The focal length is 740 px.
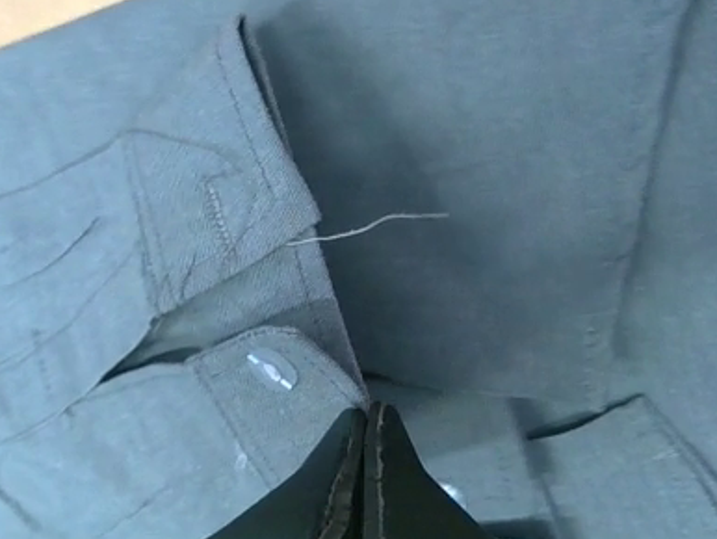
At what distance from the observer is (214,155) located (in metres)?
0.17

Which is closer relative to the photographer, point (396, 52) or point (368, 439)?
point (368, 439)

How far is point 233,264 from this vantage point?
177mm

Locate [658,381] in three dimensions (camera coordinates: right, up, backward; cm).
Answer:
(7.3, -2.7, -17.3)

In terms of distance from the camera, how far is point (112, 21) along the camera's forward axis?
7.30 inches

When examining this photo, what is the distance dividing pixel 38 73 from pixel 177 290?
0.07 meters

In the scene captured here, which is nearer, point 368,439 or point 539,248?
point 368,439

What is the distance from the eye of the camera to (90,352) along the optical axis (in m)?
0.21

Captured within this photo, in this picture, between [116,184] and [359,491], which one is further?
[116,184]

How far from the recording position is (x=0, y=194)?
0.690 feet

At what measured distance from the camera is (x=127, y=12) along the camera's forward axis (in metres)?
0.18

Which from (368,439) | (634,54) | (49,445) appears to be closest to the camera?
(368,439)

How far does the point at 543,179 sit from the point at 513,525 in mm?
96

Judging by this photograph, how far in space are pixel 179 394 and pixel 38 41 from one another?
0.317 feet

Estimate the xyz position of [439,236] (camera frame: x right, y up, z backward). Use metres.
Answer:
(0.020, 0.008, -0.180)

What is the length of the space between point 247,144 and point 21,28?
0.242 feet

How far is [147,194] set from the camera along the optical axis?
188 millimetres

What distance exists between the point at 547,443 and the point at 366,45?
0.11m

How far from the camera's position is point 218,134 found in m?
0.17

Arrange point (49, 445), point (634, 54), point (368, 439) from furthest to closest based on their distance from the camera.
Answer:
point (49, 445) > point (634, 54) > point (368, 439)

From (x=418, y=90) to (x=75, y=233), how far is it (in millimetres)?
103

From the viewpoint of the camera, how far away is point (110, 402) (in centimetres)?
20.8

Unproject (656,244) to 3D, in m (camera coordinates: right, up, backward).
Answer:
(0.067, 0.006, -0.163)
